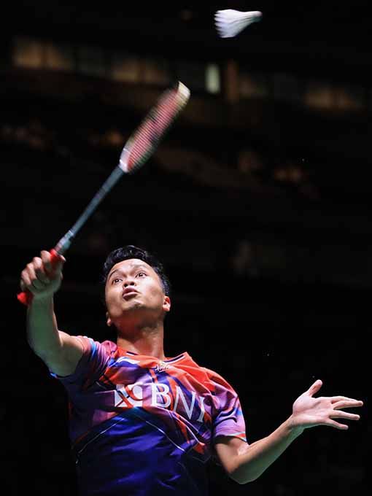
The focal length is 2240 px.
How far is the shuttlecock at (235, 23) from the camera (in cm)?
993.7
